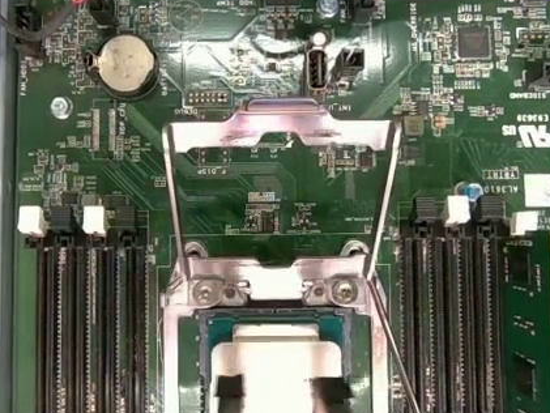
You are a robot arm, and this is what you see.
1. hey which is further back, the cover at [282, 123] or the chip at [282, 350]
chip
